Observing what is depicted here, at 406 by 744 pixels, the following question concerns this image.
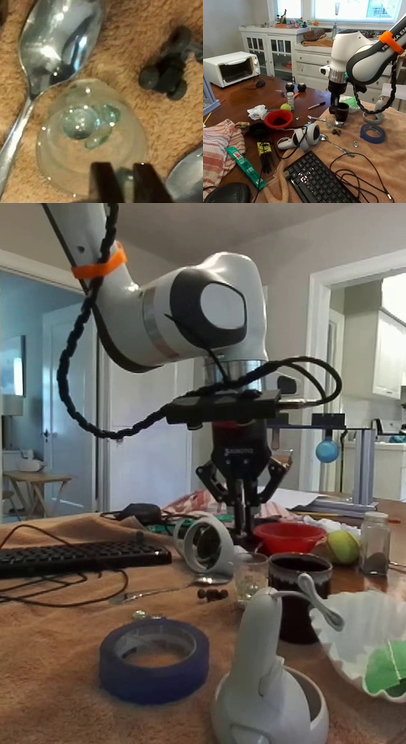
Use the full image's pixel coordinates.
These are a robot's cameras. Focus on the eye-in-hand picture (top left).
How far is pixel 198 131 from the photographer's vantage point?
10.75 inches

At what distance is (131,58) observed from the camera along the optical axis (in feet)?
0.832

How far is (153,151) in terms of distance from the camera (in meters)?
0.273

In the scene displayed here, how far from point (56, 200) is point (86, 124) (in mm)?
115

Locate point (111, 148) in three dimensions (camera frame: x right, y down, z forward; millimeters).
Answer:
(4, 19, 186)

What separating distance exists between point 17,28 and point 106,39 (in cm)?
4.8

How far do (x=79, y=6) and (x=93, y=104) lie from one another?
63 millimetres

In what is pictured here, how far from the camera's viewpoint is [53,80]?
0.821ft

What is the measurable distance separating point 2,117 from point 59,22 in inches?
2.70

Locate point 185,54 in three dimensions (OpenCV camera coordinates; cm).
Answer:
(4.4, -2.5, 25.4)

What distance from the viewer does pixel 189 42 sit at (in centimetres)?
23.9

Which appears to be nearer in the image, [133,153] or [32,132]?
[133,153]

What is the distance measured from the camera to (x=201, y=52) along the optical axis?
0.246m

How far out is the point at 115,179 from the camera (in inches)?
5.90

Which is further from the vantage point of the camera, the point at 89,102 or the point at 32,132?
the point at 32,132

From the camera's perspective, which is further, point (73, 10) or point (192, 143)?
point (192, 143)

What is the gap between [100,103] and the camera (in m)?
0.183
